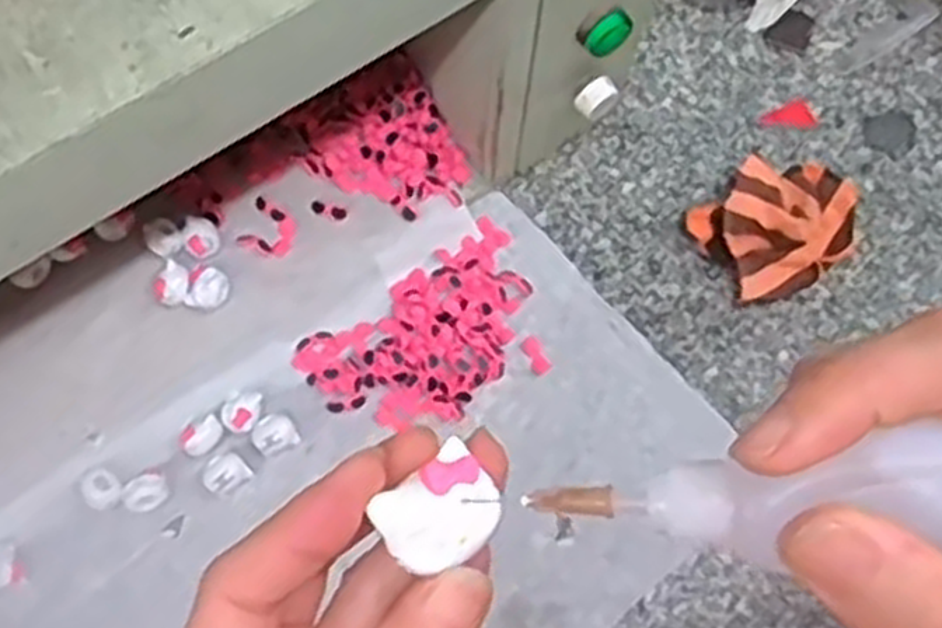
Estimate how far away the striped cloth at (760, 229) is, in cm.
69.3
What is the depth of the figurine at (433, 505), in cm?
22.4
